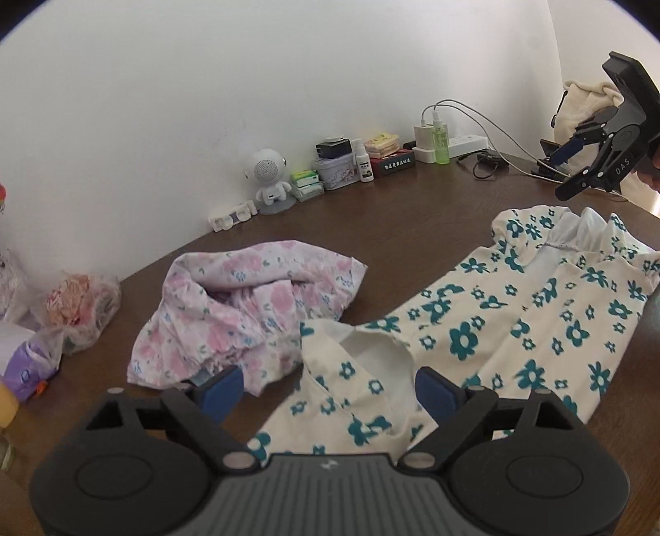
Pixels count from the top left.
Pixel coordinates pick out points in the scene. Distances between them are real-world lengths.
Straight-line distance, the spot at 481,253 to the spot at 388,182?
32.4 centimetres

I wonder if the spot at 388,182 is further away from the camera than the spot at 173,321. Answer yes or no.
yes

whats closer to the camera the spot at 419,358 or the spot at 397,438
the spot at 397,438

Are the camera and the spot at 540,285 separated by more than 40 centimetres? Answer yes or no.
no

